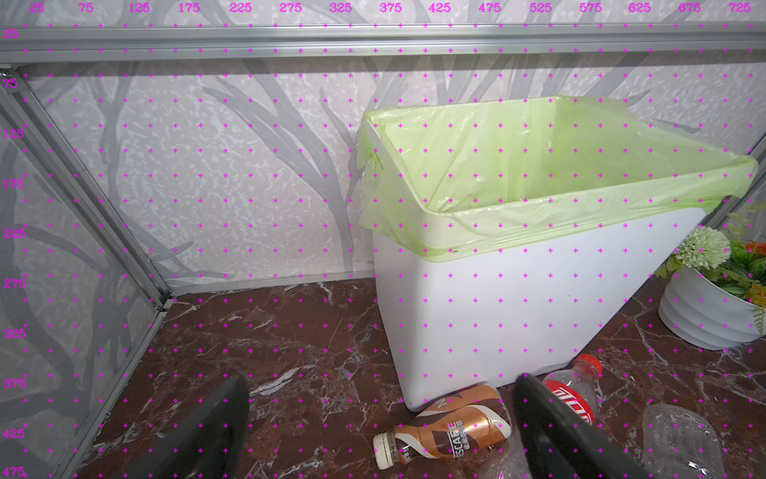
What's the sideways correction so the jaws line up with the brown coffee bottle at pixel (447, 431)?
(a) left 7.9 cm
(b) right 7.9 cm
b
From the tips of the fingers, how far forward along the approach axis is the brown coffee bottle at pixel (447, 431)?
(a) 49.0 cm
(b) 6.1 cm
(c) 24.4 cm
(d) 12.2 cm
d
